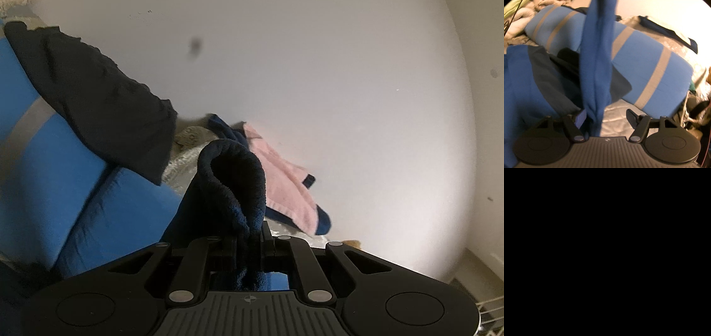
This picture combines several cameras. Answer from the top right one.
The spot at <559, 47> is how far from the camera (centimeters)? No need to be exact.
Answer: Close to 42 centimeters.
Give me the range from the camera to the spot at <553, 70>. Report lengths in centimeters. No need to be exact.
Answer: 30 centimeters or so.
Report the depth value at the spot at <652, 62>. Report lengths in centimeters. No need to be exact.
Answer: Close to 36 centimeters.
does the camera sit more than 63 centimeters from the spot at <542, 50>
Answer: no
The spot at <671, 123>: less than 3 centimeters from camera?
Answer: no
